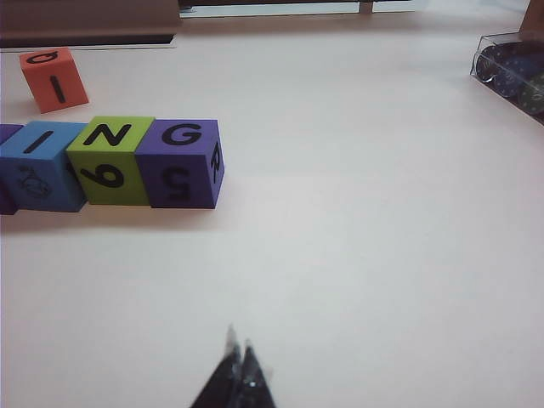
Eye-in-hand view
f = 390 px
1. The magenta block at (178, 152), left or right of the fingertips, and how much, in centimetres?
6.3 centimetres left.
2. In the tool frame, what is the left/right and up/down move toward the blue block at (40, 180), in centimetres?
16.7 centimetres left; 5.3 centimetres down.
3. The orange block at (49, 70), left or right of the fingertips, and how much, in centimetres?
23.9 centimetres left.
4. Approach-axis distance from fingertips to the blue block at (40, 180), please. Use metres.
0.184 metres.
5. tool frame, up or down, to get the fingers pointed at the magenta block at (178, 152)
Down.
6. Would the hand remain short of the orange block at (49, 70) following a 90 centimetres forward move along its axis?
No.
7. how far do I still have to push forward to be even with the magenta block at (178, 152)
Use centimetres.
18.5 centimetres.
